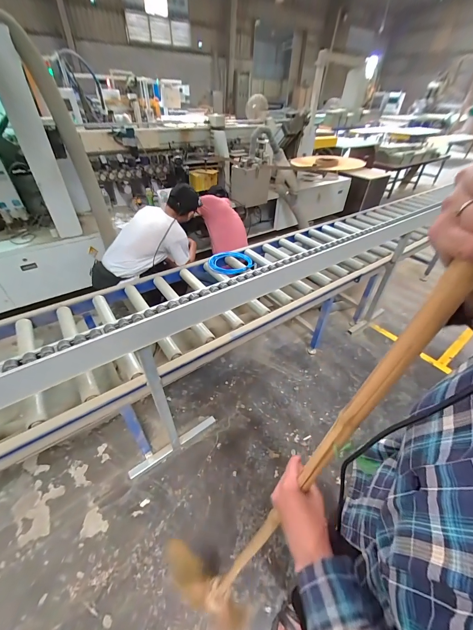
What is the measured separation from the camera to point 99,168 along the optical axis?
2317 millimetres

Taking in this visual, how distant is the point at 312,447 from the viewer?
4.515 feet

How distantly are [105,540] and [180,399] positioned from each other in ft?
2.294

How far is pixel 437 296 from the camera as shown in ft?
0.710

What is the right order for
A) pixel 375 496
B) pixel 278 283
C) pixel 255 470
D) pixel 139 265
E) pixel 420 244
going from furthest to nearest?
pixel 420 244
pixel 139 265
pixel 255 470
pixel 278 283
pixel 375 496

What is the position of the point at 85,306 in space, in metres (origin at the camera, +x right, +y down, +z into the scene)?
(-0.798, -0.045, 1.335)

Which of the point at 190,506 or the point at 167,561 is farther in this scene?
the point at 190,506

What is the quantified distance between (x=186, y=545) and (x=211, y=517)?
13.6cm

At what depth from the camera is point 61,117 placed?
5.775ft

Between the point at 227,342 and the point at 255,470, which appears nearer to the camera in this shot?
the point at 227,342

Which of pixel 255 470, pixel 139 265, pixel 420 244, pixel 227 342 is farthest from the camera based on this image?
pixel 420 244

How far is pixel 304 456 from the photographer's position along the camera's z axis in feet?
4.339

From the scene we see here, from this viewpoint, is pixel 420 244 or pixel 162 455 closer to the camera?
pixel 162 455

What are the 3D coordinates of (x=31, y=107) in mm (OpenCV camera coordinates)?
(-1287, -1306, 1588)

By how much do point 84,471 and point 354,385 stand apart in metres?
1.633

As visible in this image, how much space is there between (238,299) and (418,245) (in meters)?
1.979

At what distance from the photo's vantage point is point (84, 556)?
1.045 metres

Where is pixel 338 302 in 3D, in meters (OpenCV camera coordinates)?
(0.919, -0.114, 2.278)

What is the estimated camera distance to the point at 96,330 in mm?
703

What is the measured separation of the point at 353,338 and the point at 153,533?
1.754 m

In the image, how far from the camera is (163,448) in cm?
135.0

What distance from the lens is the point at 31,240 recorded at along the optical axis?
1821 millimetres

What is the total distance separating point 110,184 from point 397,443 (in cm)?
281.9
